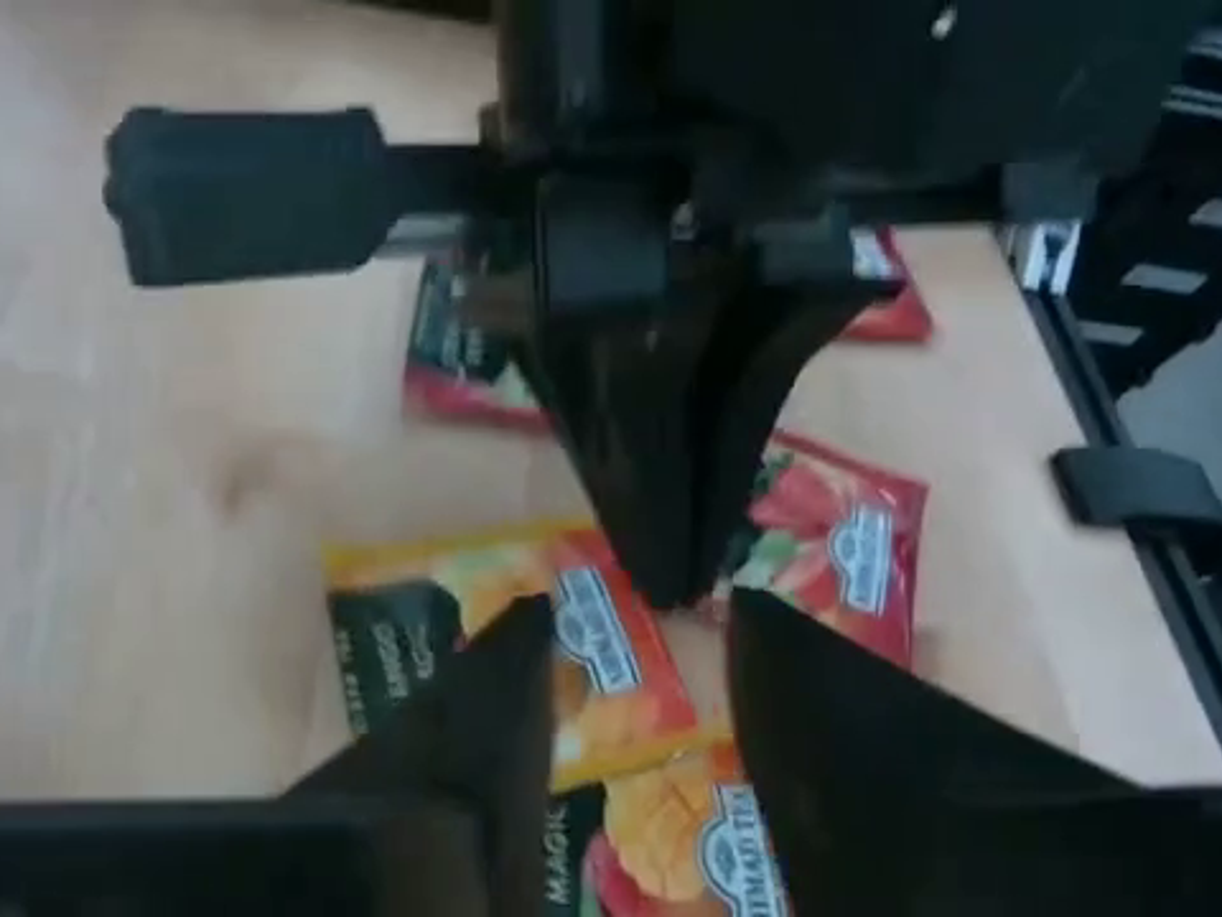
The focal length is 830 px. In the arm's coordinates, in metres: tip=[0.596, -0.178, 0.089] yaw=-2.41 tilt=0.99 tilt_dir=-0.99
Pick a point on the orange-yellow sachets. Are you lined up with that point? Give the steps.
Orange-yellow sachets: pixel (581, 704)
Going straight down, the gripper lands at: (517, 782)
Gap right in the picture ≈ 0.013 m
Gap up in the picture ≈ 0.016 m
Picture right, in the arm's axes = (cos(yaw), sin(yaw)) = (cos(-2.41), sin(-2.41)) = (-0.744, -0.668)
Picture up, in the arm's axes = (-sin(yaw), cos(yaw)) = (0.668, -0.744)
Move = gap right * picture right + gap up * picture up = 0.013 * (-0.744, -0.668) + 0.016 * (0.668, -0.744) = (0.001, -0.021) m
New position = tip + move = (0.596, -0.178) + (0.001, -0.021) = (0.597, -0.199) m
Distance to move = sqrt(0.001^2 + (-0.021)^2) = 0.021 m
Lined up (within 0.02 m)? 0.021 >= 0.02, so no
